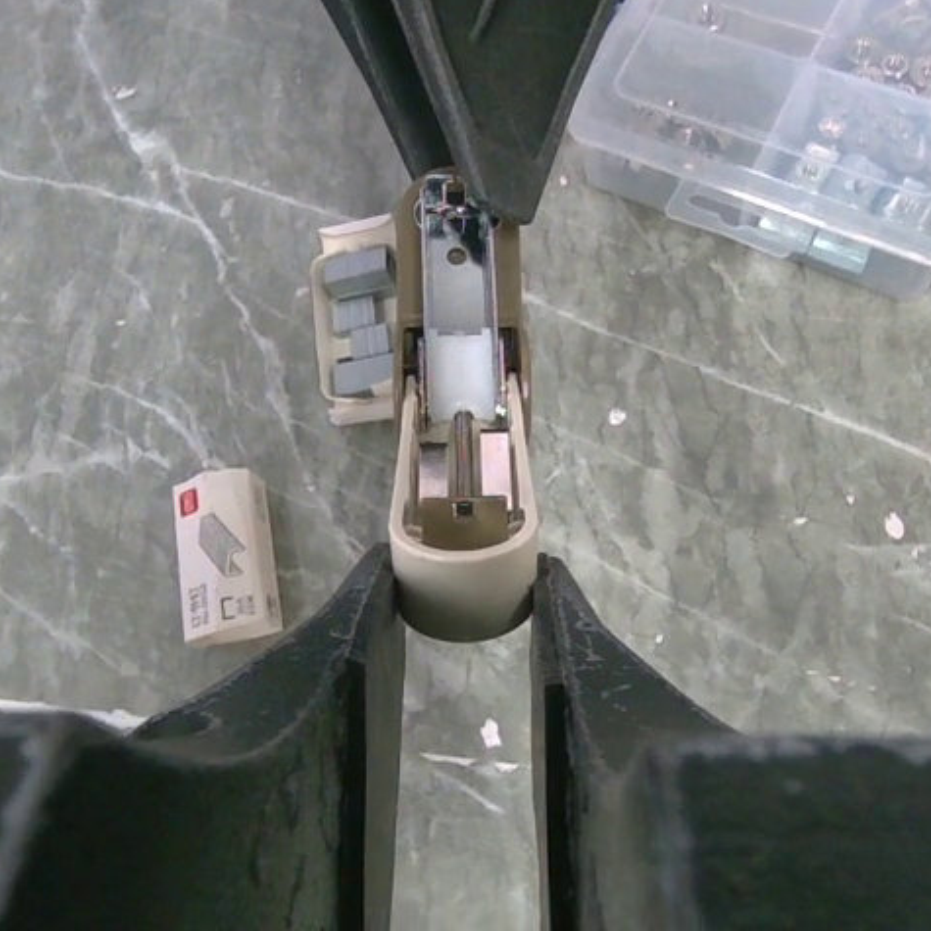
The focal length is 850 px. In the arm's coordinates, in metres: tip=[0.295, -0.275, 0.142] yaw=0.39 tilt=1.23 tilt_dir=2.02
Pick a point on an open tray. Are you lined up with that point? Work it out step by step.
Open tray: pixel (359, 334)
Where the gripper would land if lowered vertically: (476, 565)
Error right in the picture: about -0.073 m
Error up in the picture: about 0.113 m
Picture right, in the arm's axes = (cos(yaw), sin(yaw)) = (cos(0.39), sin(0.39)) = (0.925, 0.380)
Picture up, in the arm's axes = (-sin(yaw), cos(yaw)) = (-0.380, 0.925)
Move = error right * picture right + error up * picture up = -0.073 * (0.925, 0.380) + 0.113 * (-0.380, 0.925) = (-0.110, 0.077) m
Goal = tip + move = (0.295, -0.275) + (-0.110, 0.077) = (0.185, -0.198) m
Length of the move = sqrt((-0.110)^2 + 0.077^2) = 0.134 m
Lined up (within 0.02 m)? 0.134 >= 0.02, so no
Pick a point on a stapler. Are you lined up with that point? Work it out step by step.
Stapler: pixel (463, 383)
Where the gripper would land if lowered vertically: (476, 565)
Error right in the picture: about -0.004 m
Error up in the picture: about 0.036 m
Picture right, in the arm's axes = (cos(yaw), sin(yaw)) = (cos(0.39), sin(0.39)) = (0.925, 0.380)
Picture up, in the arm's axes = (-sin(yaw), cos(yaw)) = (-0.380, 0.925)
Move = error right * picture right + error up * picture up = -0.004 * (0.925, 0.380) + 0.036 * (-0.380, 0.925) = (-0.017, 0.032) m
Goal = tip + move = (0.295, -0.275) + (-0.017, 0.032) = (0.278, -0.243) m
Length of the move = sqrt((-0.017)^2 + 0.032^2) = 0.036 m
Lined up (within 0.02 m)? 0.036 >= 0.02, so no
